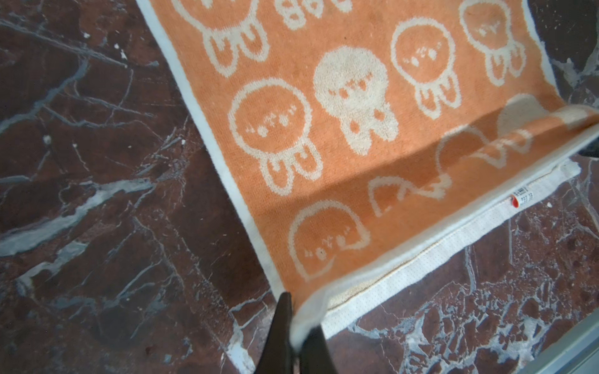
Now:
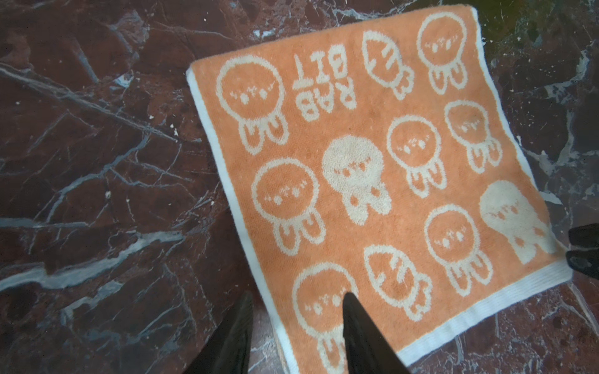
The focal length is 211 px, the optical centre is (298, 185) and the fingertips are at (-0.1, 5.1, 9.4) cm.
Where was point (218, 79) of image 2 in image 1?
out of view
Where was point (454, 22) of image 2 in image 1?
out of view
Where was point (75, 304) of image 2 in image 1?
[32, 272]
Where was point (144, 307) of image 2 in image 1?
[118, 267]
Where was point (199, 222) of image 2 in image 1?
[169, 165]
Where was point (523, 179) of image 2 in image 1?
[546, 92]
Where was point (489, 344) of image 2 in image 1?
[503, 271]
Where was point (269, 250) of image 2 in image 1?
[257, 190]
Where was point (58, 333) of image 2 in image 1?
[18, 305]
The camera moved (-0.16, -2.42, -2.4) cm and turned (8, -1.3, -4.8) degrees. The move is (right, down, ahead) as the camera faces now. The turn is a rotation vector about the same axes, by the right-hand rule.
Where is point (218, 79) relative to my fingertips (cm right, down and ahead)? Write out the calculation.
Same point in image 1: out of view, so can't triangulate
Depth by eye: about 15.4 cm
Right of the camera: about -5.9 cm
Down from the camera: about -7.3 cm
Offset = (right, down, depth) - fingertips = (-5.9, -7.3, 15.4) - (-0.1, 5.1, 9.4) = (-5.8, -12.4, 6.0) cm
If I closed now, would that point be between the fingertips? no
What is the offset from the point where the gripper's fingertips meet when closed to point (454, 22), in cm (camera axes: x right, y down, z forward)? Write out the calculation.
Same point in image 1: out of view, so can't triangulate
Depth by eye: about 19.2 cm
Right of the camera: about 14.2 cm
Down from the camera: about -13.9 cm
Offset = (right, down, depth) - fingertips = (14.2, -13.9, 19.2) - (-0.1, 5.1, 9.4) = (14.3, -19.0, 9.8) cm
If I closed now, would that point be between the fingertips? no
